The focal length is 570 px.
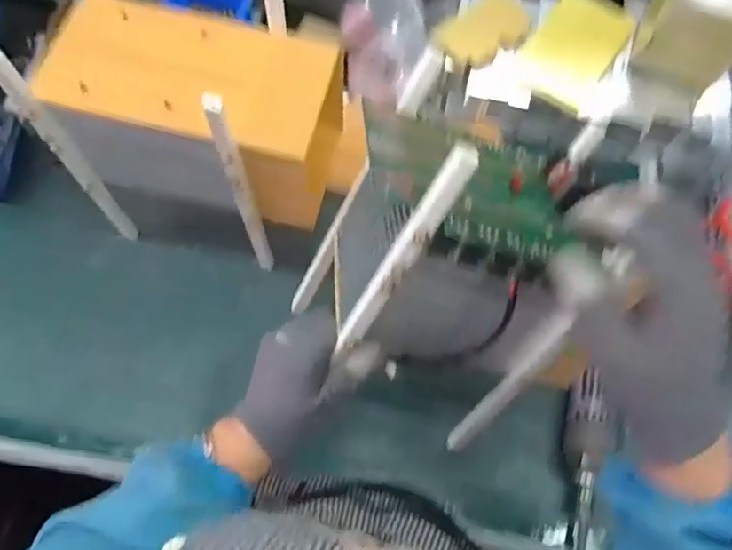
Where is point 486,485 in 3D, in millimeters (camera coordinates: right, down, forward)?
(128, 220, 606)

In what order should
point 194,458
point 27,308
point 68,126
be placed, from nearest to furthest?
point 194,458
point 68,126
point 27,308

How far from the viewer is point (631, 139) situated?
0.697m

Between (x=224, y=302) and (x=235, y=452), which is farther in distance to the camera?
(x=224, y=302)

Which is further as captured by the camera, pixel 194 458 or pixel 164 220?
pixel 164 220

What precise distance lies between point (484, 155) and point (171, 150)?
10.48 inches

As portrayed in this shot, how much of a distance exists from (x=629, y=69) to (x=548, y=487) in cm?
50.6

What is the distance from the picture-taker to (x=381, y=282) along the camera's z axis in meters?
0.381

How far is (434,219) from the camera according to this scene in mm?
342

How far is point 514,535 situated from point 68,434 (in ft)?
1.503

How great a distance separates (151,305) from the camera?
2.157 feet

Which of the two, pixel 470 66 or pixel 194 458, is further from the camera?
pixel 470 66

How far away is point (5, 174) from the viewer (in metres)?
0.677

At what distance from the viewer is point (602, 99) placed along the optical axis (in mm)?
677

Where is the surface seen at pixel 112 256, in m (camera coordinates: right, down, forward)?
(-0.287, -0.022, 0.674)

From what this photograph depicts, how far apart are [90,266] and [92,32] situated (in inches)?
11.07

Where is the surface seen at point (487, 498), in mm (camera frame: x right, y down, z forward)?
(128, 232, 601)

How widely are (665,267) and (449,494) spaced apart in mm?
419

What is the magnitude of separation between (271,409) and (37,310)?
0.364 m

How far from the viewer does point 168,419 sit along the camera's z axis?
1.976 feet

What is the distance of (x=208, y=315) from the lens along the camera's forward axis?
2.111 ft

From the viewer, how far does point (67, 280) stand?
0.665 m

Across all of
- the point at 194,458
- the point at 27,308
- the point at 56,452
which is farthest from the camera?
the point at 27,308
